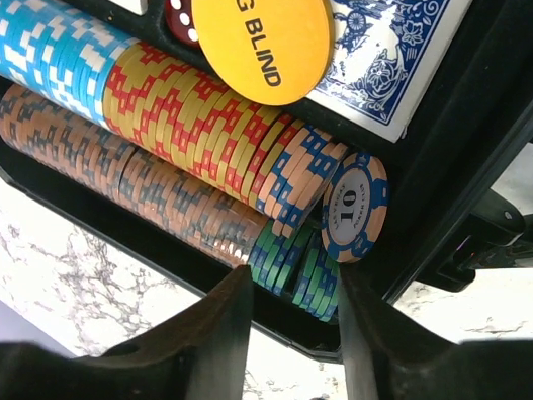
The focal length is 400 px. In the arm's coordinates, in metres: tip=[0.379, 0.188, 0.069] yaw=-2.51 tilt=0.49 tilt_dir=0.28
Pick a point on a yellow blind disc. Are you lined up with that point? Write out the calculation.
Yellow blind disc: pixel (265, 27)
Spot straight below the gripper: (318, 242)
Gap right in the image ≈ -0.017 m
Gap up in the image ≈ 0.080 m
Image right, in the arm's axes = (cos(yaw), sin(yaw)) = (cos(-2.51), sin(-2.51)) = (-0.807, -0.590)
Image up, in the arm's axes = (-sin(yaw), cos(yaw)) = (0.590, -0.807)
Move = gap right * image right + gap up * image up = -0.017 * (-0.807, -0.590) + 0.080 * (0.590, -0.807) = (0.061, -0.055) m
Target = tip + move = (0.379, 0.188) + (0.061, -0.055) = (0.440, 0.133) m
Distance to move = sqrt(0.061^2 + (-0.055)^2) = 0.082 m
Lined up (within 0.02 m)? 0.082 >= 0.02, so no
